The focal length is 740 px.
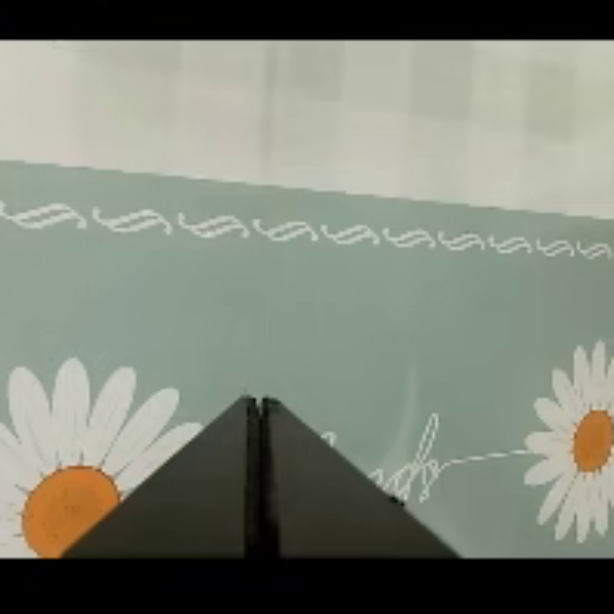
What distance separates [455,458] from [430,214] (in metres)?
0.13

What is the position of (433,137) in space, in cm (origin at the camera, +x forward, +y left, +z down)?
(36.1, -6.1, -8.2)

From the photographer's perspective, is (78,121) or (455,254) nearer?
(78,121)

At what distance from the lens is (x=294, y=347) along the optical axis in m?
0.33

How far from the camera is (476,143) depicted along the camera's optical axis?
0.38 m

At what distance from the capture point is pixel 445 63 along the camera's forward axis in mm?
360

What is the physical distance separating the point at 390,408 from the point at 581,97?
0.675 feet

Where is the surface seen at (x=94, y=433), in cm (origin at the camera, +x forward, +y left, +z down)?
(28.1, 8.2, 4.9)

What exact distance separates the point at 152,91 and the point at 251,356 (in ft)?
0.38

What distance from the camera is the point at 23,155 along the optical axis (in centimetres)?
25.8

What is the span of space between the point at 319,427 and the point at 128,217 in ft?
0.43

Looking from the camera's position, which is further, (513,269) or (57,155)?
(513,269)

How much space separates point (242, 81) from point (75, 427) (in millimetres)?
153

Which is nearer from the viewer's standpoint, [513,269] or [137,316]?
[137,316]

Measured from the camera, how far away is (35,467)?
0.27 metres

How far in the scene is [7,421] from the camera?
0.863 feet

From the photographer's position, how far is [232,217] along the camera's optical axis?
0.31 metres

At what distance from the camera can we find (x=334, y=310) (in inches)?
13.34

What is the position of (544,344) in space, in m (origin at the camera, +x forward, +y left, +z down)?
(0.419, -0.132, 0.021)

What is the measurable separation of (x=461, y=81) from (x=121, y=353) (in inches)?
8.33

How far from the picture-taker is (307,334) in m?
0.33
